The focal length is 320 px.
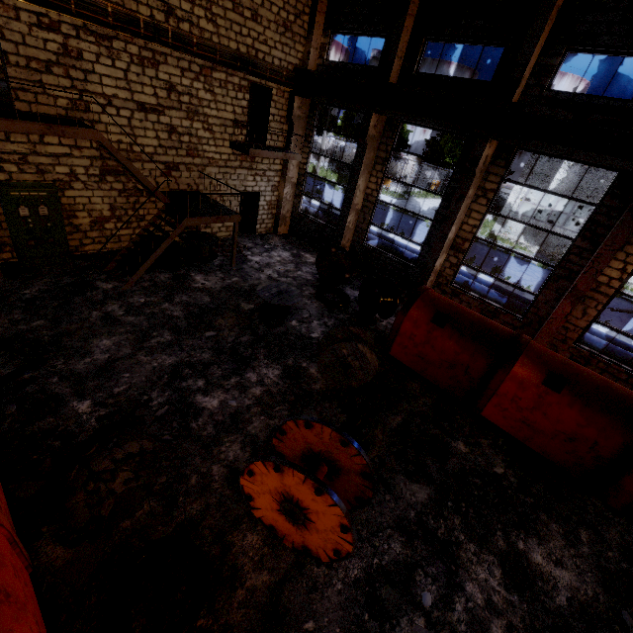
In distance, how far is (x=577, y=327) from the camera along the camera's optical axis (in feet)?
34.5

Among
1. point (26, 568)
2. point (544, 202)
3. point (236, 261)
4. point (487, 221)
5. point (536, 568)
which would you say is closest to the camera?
point (26, 568)

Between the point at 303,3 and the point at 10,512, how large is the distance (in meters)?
18.0

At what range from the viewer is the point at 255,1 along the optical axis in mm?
11516

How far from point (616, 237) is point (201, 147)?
14263 mm

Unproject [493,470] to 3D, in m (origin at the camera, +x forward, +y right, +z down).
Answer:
(7.35, 4.10, 3.57)

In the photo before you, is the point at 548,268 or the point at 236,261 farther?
the point at 548,268

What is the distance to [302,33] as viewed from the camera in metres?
13.4

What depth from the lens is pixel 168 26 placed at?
10.0 metres

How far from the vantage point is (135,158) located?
1122 centimetres

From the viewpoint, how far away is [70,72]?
9.02m

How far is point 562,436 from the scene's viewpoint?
295 inches

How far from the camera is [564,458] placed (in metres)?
7.60

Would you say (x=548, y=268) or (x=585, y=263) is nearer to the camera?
(x=585, y=263)

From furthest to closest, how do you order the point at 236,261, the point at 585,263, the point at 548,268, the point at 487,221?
the point at 487,221, the point at 548,268, the point at 236,261, the point at 585,263

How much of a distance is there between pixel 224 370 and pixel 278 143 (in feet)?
39.5

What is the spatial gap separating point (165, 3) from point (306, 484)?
1387 cm

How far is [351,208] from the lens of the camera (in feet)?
46.4

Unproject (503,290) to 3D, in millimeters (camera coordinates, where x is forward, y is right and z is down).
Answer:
(15516, 9188, -1285)

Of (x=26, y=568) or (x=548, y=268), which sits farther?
(x=548, y=268)

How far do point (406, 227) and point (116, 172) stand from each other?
22398 millimetres

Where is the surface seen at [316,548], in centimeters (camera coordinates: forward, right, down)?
(482, -1, 354)

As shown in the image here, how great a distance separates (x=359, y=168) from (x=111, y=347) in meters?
11.2
